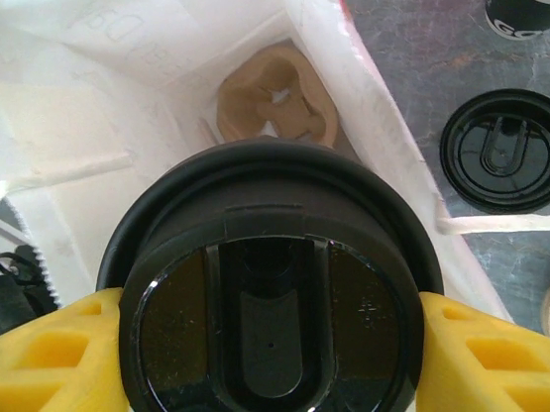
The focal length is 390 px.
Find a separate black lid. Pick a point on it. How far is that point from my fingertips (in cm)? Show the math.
Where the fingertips would meet: pixel (281, 316), depth: about 9.3 cm
Separate black lid: pixel (511, 142), depth: about 29.0 cm
Ahead = object depth - fingertip depth = 29.0 - 9.3 = 19.7 cm
Right of the fingertips: about 17.5 cm
Down from the fingertips: about -5.7 cm
Total distance = sqrt(ahead^2 + right^2 + down^2) = sqrt(19.7^2 + 17.5^2 + (-5.7)^2) = 27.0 cm
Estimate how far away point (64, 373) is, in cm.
6.1
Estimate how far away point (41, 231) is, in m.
0.158
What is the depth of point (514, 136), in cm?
28.9
